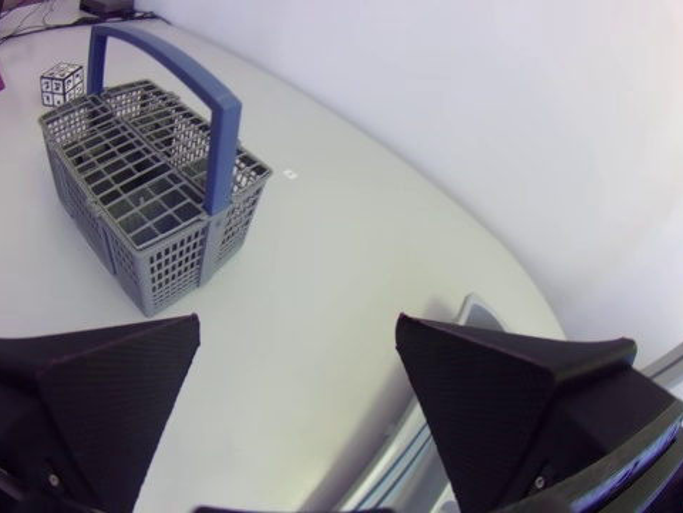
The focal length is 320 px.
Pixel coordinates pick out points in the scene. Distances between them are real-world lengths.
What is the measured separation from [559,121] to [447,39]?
261 mm

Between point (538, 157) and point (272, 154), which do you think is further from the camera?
point (538, 157)

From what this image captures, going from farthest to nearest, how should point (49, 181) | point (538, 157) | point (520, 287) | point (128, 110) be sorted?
point (520, 287), point (538, 157), point (49, 181), point (128, 110)

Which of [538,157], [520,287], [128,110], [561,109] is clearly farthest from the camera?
[520,287]

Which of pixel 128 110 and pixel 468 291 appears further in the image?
pixel 468 291

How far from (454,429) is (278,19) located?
2.635 feet

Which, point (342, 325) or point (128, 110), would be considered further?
point (342, 325)

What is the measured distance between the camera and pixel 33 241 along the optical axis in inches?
9.26

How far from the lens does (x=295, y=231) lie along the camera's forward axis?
414 millimetres

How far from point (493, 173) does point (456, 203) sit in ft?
0.362

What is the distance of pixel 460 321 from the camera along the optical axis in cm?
36.6

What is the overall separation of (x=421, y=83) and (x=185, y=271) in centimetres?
55.4

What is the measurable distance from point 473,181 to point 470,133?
0.104 m

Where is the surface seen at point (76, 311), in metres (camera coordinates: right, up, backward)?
(-0.251, -0.058, -0.231)

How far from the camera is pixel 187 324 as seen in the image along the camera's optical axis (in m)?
0.089

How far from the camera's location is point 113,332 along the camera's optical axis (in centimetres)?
5.9

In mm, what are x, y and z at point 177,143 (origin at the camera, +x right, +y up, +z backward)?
(-149, 104, -256)

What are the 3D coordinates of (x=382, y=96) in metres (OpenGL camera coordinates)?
(0.092, 0.331, -0.615)

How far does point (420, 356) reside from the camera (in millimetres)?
92

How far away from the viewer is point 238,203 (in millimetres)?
253

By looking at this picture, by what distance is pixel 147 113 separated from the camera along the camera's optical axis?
257 mm

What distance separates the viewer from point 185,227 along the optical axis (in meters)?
0.210

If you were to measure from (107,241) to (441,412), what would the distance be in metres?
0.261
